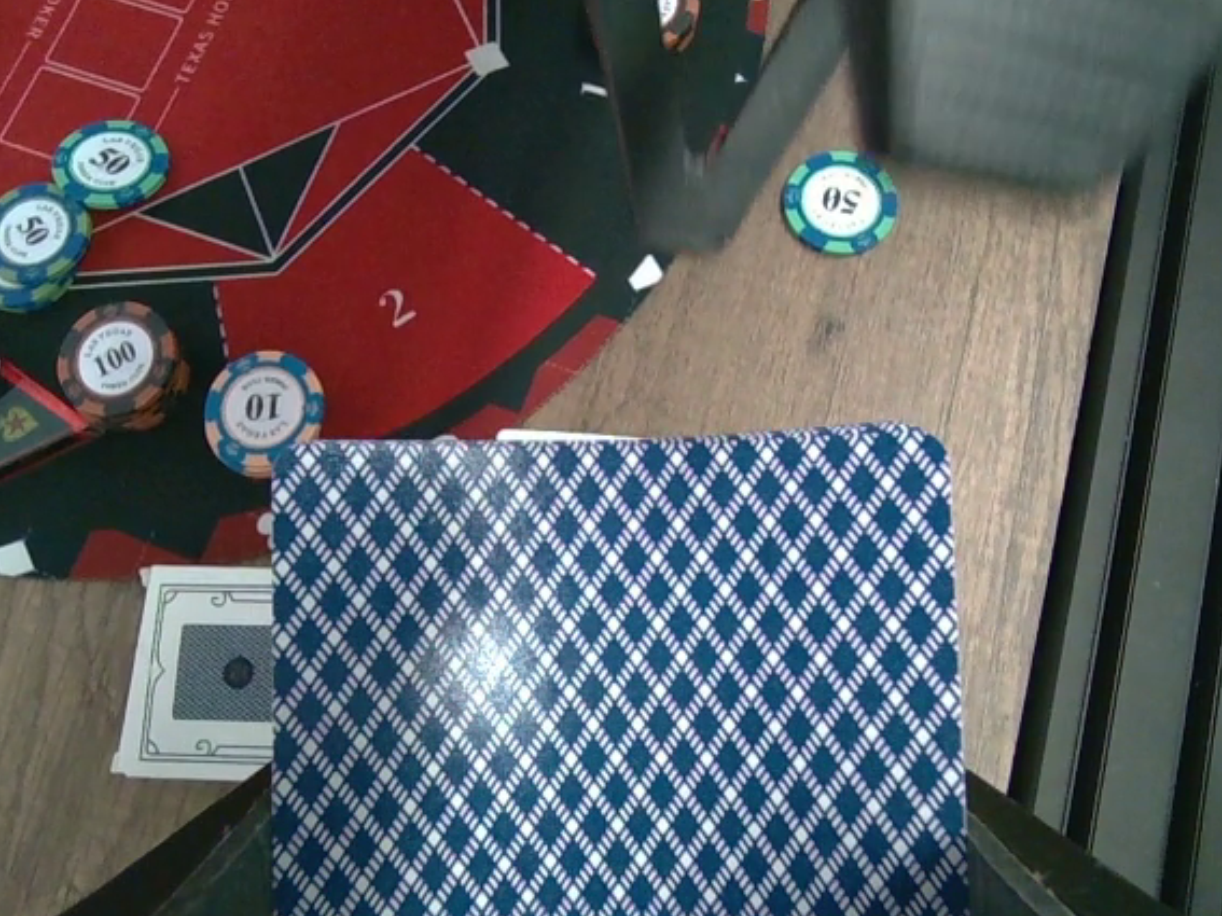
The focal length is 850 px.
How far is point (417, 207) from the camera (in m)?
0.307
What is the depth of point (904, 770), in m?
0.070
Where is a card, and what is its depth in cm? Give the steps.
Pixel: (199, 705)
Edge pixels: (191, 779), (199, 568)
Span in the image = sqrt((199 - 191)^2 + (779 - 568)^2) = 211 px
Real span: about 6.4 cm
Depth = focal length * real span / span in the image = 850 * 6.4 / 211 = 25.8 cm
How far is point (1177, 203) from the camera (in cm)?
29.6
